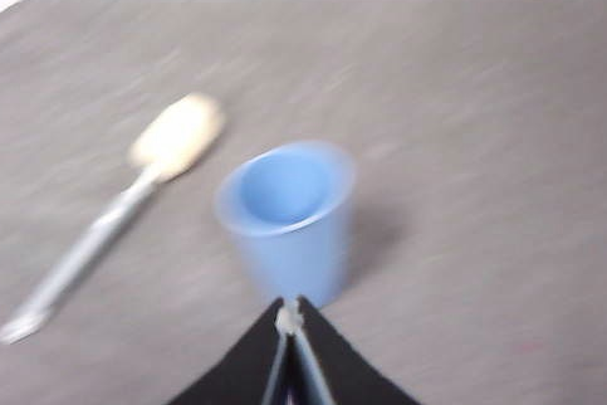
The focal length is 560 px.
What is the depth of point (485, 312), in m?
0.409
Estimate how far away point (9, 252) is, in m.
0.536
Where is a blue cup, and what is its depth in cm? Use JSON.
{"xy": [283, 204], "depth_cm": 42.1}
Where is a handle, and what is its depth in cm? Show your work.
Pixel: (39, 307)
Opposite edges: (7, 343), (156, 171)
Apparent size = √((156 - 7)² + (343 - 171)²) = 228 px
Real size ≈ 20.1 cm
Depth = focal length · real size / apparent size = 560 · 20.1 / 228 = 49.4 cm
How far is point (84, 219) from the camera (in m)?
0.556
